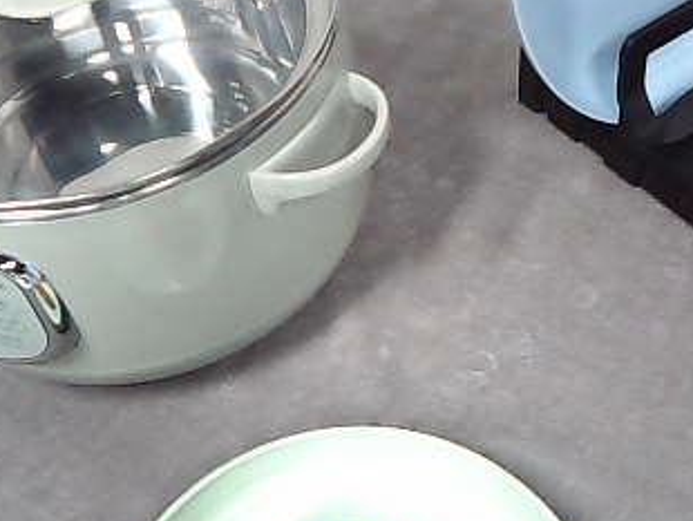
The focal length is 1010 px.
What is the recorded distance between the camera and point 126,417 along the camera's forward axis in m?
0.49

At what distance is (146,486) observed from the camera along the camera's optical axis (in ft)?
1.51

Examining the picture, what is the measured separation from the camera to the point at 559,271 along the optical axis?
0.52 metres

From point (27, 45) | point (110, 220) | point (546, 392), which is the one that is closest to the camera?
point (110, 220)

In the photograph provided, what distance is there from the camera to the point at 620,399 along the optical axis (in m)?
0.47

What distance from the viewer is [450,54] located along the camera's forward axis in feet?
2.09

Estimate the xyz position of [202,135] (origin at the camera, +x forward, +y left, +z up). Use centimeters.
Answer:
(57.5, 8.2, 7.0)

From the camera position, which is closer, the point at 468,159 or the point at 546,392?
the point at 546,392

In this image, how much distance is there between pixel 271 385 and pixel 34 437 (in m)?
0.12

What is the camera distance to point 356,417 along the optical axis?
474mm

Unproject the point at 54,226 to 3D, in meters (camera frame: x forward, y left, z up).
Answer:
(0.394, 0.114, 0.013)

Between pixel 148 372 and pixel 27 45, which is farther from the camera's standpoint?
pixel 27 45

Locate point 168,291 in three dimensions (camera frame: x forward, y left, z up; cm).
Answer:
(42.6, 7.5, -1.3)

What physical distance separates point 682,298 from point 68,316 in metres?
0.29

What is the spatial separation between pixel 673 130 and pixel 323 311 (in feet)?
0.69

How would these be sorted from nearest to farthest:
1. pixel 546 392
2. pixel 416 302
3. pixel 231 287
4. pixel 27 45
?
pixel 231 287
pixel 546 392
pixel 416 302
pixel 27 45

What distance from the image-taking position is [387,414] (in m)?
0.47

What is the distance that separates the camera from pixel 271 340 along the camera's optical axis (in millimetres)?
508

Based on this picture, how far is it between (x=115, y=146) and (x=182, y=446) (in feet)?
0.64

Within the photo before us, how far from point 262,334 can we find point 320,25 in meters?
0.14

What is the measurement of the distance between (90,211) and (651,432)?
0.859 feet

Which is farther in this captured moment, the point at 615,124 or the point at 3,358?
the point at 615,124

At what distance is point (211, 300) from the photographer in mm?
439
